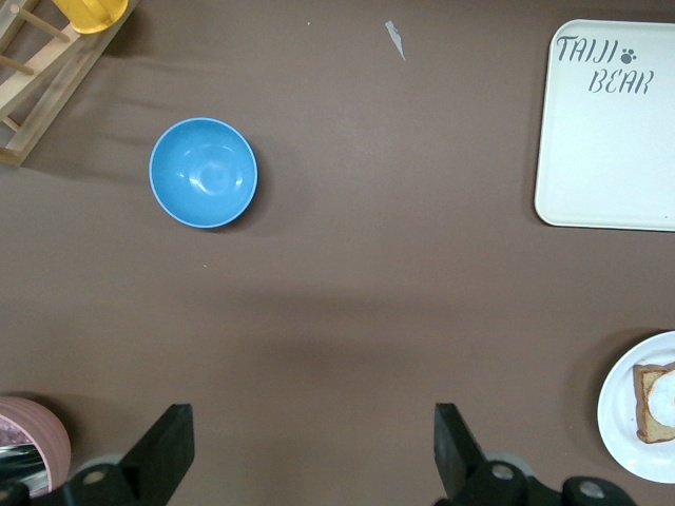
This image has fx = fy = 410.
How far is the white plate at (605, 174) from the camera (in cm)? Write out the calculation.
True span ≈ 26.6 cm
Edges: (604, 226), (612, 21)
Span in the image = √((612 − 604)² + (226 − 21)²) = 205 px
Depth = focal length × true span / span in the image = 410 × 26.6 / 205 = 53.2 cm
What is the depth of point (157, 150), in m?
0.50
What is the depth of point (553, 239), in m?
0.56
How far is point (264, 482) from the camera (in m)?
0.61
